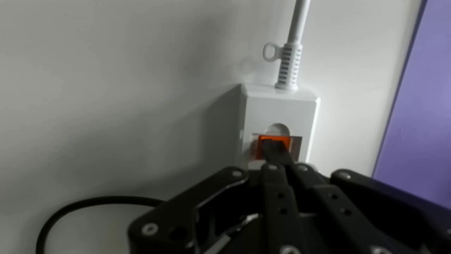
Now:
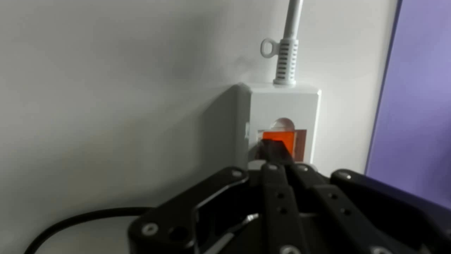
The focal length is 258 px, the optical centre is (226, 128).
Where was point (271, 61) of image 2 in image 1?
[273, 65]
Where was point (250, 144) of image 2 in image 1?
[243, 148]
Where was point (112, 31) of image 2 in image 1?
[124, 28]
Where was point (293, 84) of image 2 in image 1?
[294, 90]
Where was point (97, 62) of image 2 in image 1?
[109, 58]
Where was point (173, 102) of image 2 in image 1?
[178, 99]
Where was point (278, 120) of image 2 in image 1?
[274, 125]
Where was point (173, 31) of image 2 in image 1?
[180, 30]
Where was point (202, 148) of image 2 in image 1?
[205, 144]
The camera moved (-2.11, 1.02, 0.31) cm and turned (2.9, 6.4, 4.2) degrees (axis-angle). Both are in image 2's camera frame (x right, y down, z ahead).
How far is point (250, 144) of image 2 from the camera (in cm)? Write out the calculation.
Same point in image 1: (243, 148)
Lens distortion: small
With the camera's turn undone = (243, 148) rotated by (-2.9, -6.4, -4.2) degrees = (216, 161)
Parallax in x = 216 - 250 = -34 px
Pixels from centre = 216 - 226 = -10 px
Depth = (focal length × move right - pixels from centre × move ahead) / parallax = (258 × (-2.11) - (-10) × 0.31) / (-34) = (-544.38 - (-3.1)) / (-34) = -541.28 / (-34) = 15.9 cm
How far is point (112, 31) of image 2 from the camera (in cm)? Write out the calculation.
Same point in image 1: (124, 28)
Lens distortion: small
With the camera's turn undone = (124, 28) rotated by (-2.9, -6.4, -4.2) degrees = (84, 47)
Parallax in x = 84 - 112 = -28 px
Pixels from centre = 84 - 226 = -142 px
Depth = (focal length × move right - pixels from centre × move ahead) / parallax = (258 × (-2.11) - (-142) × 0.31) / (-28) = (-544.38 - (-44.02)) / (-28) = -500.36 / (-28) = 17.9 cm
